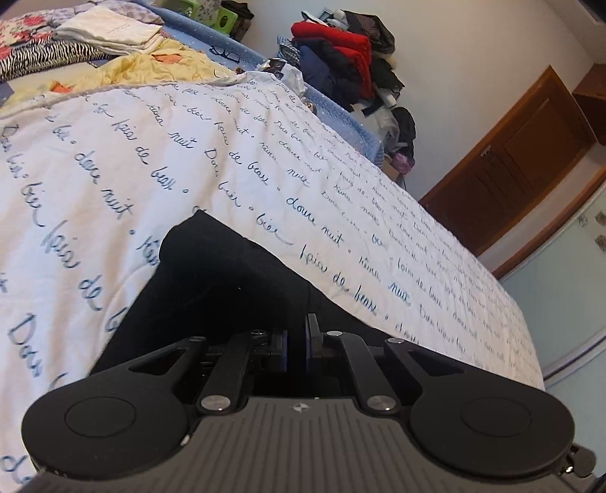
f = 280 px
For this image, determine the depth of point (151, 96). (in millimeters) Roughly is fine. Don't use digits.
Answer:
three hundred nineteen millimetres
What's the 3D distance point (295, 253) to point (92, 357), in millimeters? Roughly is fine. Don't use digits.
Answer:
two hundred twenty-seven millimetres
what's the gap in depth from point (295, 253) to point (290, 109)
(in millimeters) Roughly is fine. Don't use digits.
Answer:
two hundred ninety-four millimetres
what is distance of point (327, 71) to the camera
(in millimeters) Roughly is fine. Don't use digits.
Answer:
one thousand three hundred ninety-one millimetres
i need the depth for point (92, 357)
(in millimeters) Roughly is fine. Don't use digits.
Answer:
one hundred thirty-five millimetres
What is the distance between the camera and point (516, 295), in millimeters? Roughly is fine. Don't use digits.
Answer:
one thousand two hundred forty-eight millimetres
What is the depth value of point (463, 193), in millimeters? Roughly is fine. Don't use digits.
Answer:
two thousand two hundred four millimetres
